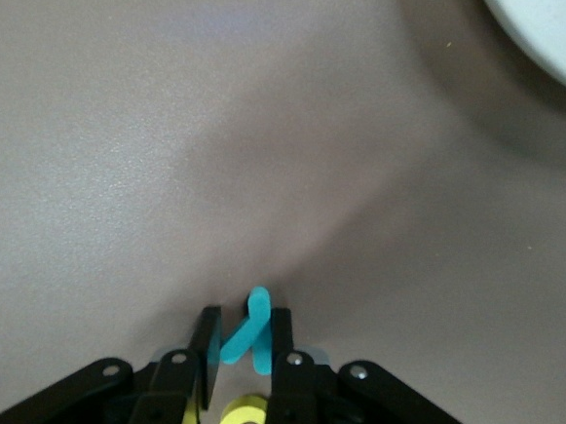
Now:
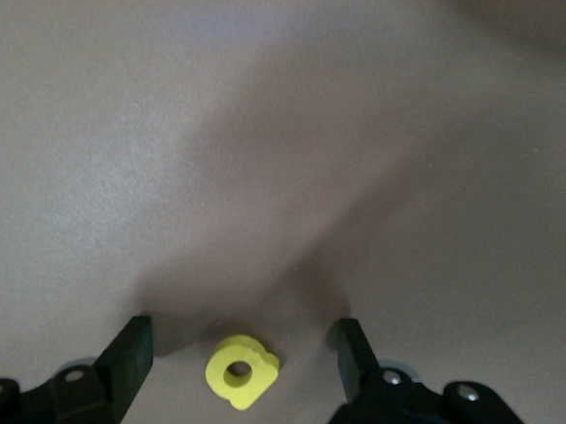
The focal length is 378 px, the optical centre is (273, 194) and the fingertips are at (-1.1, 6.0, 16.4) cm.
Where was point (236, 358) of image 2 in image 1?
[247, 419]
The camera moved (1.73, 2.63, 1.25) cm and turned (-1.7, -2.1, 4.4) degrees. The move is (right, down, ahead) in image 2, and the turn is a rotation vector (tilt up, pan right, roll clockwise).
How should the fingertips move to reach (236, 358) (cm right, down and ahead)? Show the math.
Same point in image 1: (247, 419)
Lens distortion: small
Corrected for the turn = (247, 419) rotated by (1.7, 2.1, -4.4) degrees = (278, 405)
Disparity in y = 405 - 358 = 47 px
Pixels from centre = 405 - 194 = 211 px
Depth = (focal length · move down - pixels from centre · move ahead) / disparity = (378 · 2.63 - 211 · 1.25) / 47 = (994.14 - 263.75) / 47 = 730.39 / 47 = 15.5 cm
Right of the camera = (x - centre x) · depth / focal length = (236 - 273) · 15.5 / 378 = -1.5 cm
Down from the camera = (y - centre y) · depth / focal length = (358 - 194) · 15.5 / 378 = 6.7 cm
From the fingertips = (right, down, depth) - fingertips = (-1.5, 6.7, 15.5) - (-1.1, 6.0, 16.4) = (-0.4, 0.7, -0.9) cm
Would closing now pinch that exact spot? yes
